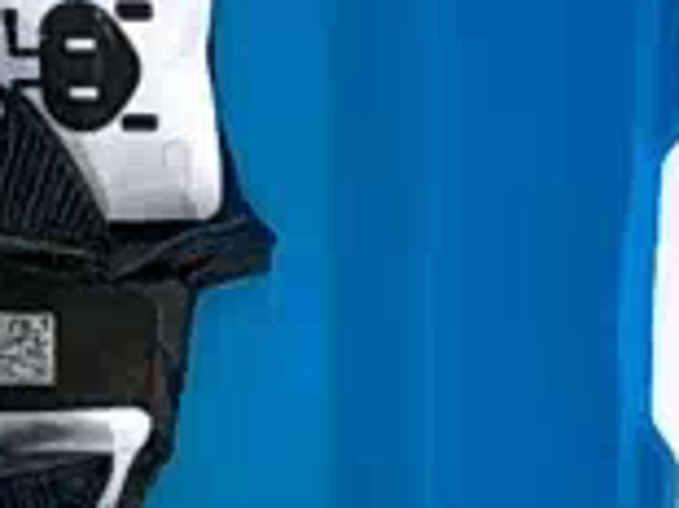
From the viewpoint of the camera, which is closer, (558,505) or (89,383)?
(89,383)

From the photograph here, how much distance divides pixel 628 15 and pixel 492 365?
0.101 m

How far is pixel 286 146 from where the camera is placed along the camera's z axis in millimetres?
261

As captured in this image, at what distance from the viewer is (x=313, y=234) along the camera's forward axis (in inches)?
10.48

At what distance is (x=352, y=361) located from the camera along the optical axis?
0.900ft

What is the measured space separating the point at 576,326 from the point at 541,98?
63mm

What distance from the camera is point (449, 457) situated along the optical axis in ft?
0.923

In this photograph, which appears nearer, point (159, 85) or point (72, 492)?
point (72, 492)

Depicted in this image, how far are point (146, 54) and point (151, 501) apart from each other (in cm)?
11.0

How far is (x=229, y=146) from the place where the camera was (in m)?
0.249

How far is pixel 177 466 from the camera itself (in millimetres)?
245

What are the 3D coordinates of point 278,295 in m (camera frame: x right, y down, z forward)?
(-0.016, 0.012, 0.261)

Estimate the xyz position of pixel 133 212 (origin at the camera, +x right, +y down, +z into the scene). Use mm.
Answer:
(-43, -8, 206)

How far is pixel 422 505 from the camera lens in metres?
0.287

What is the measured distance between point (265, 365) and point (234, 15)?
92 millimetres

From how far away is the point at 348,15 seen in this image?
0.271 m

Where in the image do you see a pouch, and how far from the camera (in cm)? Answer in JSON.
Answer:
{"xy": [15, 348], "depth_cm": 19.2}

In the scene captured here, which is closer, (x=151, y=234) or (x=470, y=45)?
(x=151, y=234)
